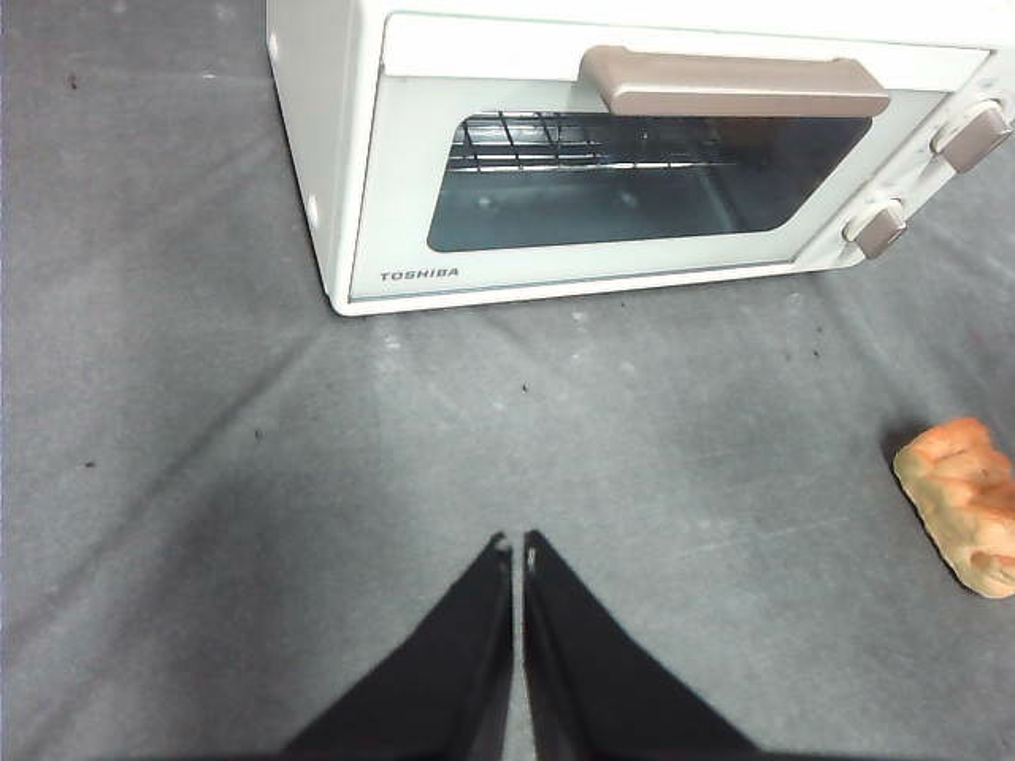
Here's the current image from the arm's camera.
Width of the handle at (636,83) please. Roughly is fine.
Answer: approximately 1 inch
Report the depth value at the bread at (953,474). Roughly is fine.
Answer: approximately 17 inches
